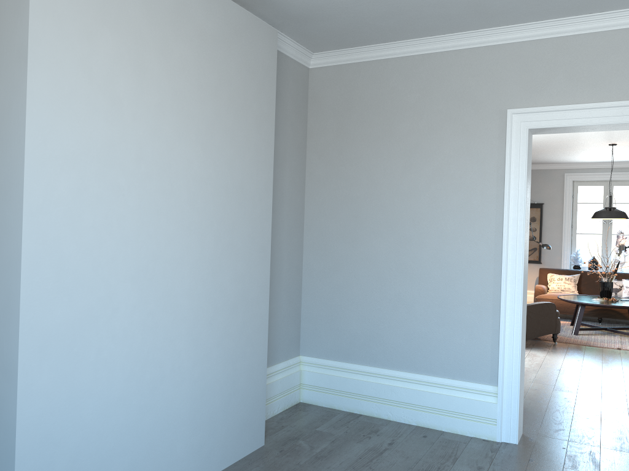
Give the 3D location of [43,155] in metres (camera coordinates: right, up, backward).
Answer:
(-1.01, 0.28, -2.02)

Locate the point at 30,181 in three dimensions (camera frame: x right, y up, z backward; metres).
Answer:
(-1.03, 0.18, -1.98)

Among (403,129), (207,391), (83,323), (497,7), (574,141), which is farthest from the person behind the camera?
(574,141)

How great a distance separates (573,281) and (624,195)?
1873mm

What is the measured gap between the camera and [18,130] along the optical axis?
1973 mm

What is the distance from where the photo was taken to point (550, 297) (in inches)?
352

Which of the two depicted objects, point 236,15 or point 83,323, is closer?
point 83,323

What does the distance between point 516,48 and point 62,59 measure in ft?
9.26

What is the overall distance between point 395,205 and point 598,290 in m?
6.76

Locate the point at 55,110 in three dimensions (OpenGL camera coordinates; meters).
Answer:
(-0.98, 0.46, -2.06)

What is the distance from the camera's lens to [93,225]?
2225mm

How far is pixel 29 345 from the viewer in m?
1.99

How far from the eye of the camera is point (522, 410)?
12.2 feet

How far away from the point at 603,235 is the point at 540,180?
1468mm

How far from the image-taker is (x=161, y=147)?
2554 millimetres

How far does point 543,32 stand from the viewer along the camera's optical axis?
351 cm

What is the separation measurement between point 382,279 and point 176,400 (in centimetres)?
185

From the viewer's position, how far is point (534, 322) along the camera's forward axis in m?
6.74

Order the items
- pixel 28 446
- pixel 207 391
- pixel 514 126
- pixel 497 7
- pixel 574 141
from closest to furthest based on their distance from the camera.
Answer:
pixel 28 446
pixel 207 391
pixel 497 7
pixel 514 126
pixel 574 141

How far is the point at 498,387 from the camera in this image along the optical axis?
3.60 meters

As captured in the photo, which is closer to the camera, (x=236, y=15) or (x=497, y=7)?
(x=236, y=15)

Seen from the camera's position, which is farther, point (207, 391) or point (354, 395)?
point (354, 395)

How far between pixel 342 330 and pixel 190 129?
2.10 metres
